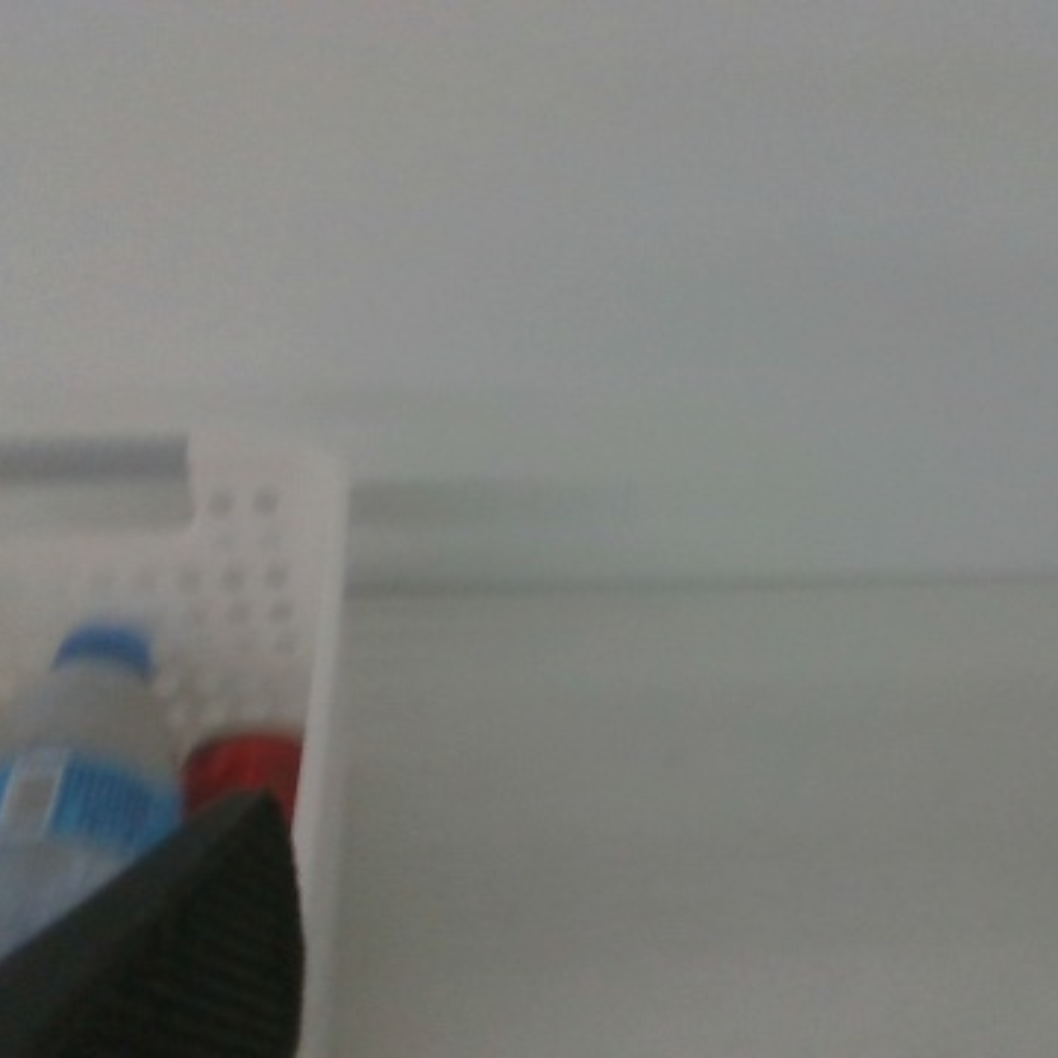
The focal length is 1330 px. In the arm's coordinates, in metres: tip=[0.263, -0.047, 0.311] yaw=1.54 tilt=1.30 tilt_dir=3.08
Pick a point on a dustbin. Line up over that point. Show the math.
Dustbin: at (280, 589)
Spot straight below the gripper: below the picture
Error right in the picture ≈ -0.123 m
Error up in the picture ≈ 0.309 m
Picture right, in the arm's axes = (cos(yaw), sin(yaw)) = (cos(1.54), sin(1.54)) = (0.031, 1.000)
Picture up, in the arm's axes = (-sin(yaw), cos(yaw)) = (-1.000, 0.031)
Move = error right × picture right + error up × picture up = -0.123 × (0.031, 1.000) + 0.309 × (-1.000, 0.031) = (-0.313, -0.113) m
Target = tip + move = (0.263, -0.047) + (-0.313, -0.113) = (-0.050, -0.160) m
Distance to move = √((-0.313)² + (-0.113)²) = 0.333 m
Lined up before moving (within 0.02 m)? 0.333 ≥ 0.02, so no
